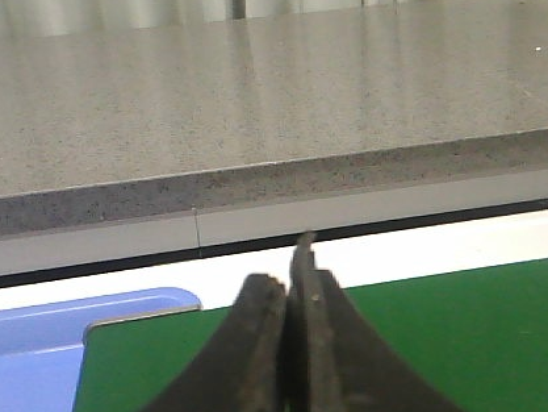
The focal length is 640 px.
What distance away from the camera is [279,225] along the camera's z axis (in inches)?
25.29

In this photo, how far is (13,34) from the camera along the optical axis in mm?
1164

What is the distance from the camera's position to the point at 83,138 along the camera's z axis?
689 mm

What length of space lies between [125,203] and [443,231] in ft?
1.035

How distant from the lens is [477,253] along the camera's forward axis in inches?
24.19

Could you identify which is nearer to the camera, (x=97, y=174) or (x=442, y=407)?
(x=442, y=407)

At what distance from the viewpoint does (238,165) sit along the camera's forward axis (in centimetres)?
60.3

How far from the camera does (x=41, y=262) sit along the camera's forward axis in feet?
2.055

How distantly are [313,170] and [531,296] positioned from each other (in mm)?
239

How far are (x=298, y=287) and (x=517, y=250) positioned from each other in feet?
1.800

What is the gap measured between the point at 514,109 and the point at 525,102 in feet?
0.087

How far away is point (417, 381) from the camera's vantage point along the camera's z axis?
0.080m

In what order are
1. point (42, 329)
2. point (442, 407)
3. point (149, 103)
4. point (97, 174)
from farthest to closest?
point (149, 103)
point (97, 174)
point (42, 329)
point (442, 407)

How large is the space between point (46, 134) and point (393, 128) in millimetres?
375

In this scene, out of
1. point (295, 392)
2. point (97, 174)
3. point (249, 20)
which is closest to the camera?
point (295, 392)

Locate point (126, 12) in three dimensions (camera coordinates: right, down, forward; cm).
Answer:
(-26.6, -35.0, 115.5)

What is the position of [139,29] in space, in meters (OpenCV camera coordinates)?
(-0.244, -0.320, 1.162)

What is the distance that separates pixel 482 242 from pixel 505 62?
0.304m

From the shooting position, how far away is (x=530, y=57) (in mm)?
831

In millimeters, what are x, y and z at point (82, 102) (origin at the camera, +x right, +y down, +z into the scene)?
(-239, -130, 804)

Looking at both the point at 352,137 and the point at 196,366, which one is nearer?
the point at 196,366

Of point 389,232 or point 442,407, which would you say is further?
point 389,232

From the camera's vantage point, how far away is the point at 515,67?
0.797m
